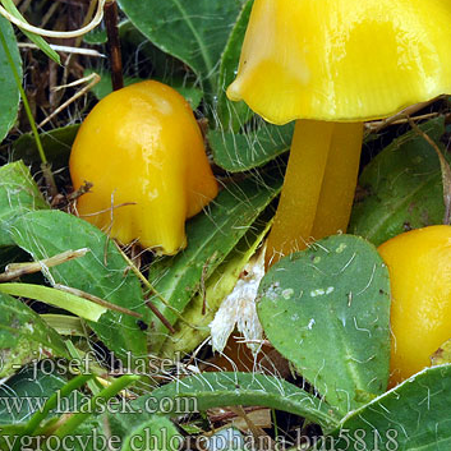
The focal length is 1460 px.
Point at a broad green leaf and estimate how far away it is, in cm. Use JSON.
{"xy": [233, 396], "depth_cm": 17.7}
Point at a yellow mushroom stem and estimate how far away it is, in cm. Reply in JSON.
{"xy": [316, 185], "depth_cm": 20.5}
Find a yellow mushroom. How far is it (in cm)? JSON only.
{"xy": [354, 59], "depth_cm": 18.2}
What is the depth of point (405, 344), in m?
0.191
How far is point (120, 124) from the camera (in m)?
0.204
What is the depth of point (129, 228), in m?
0.206
